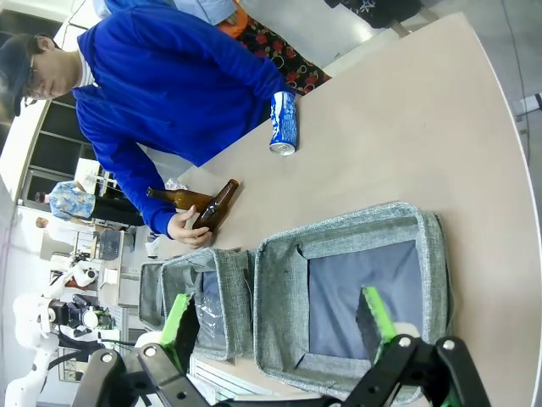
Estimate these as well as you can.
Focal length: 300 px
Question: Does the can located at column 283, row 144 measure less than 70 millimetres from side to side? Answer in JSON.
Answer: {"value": true}

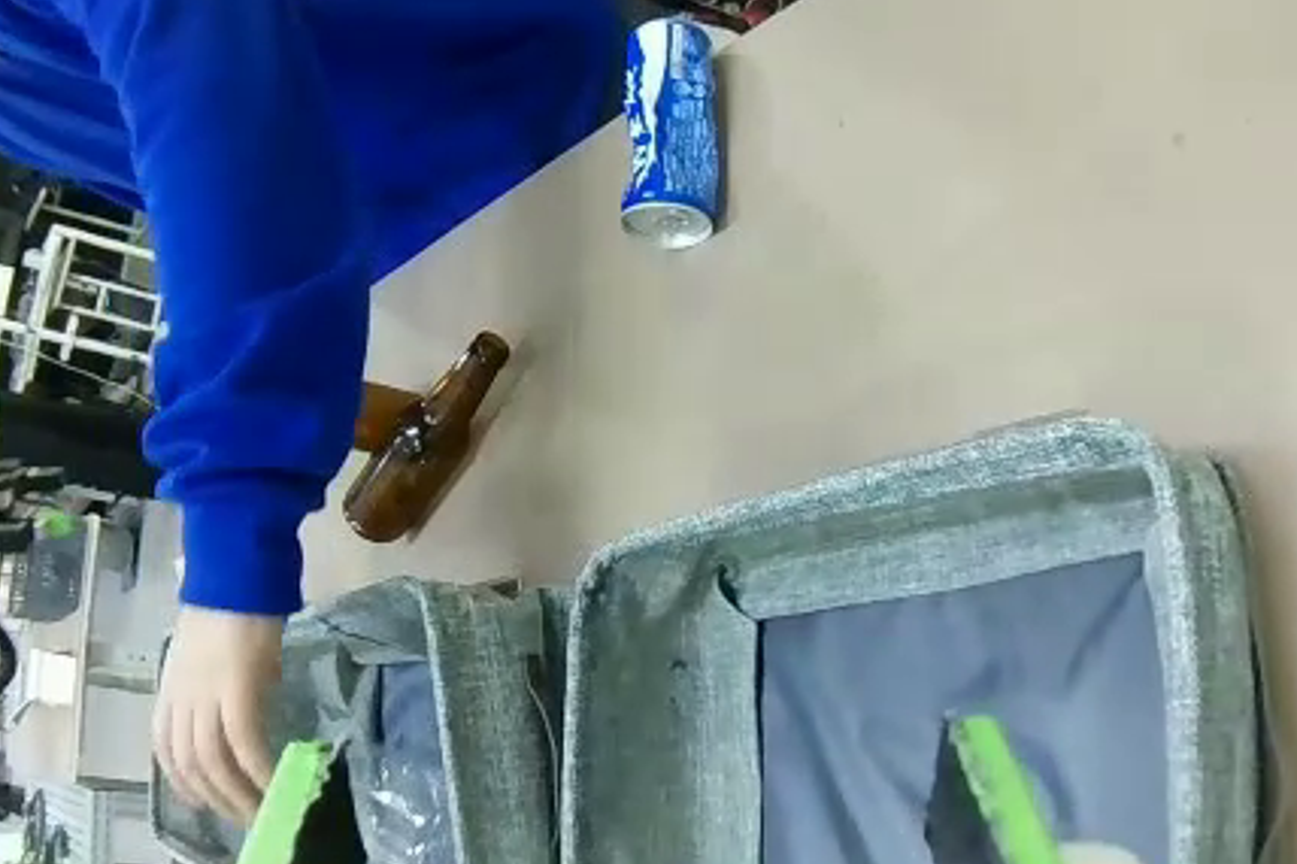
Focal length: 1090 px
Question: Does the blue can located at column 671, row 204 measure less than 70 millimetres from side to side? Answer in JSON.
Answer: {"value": true}

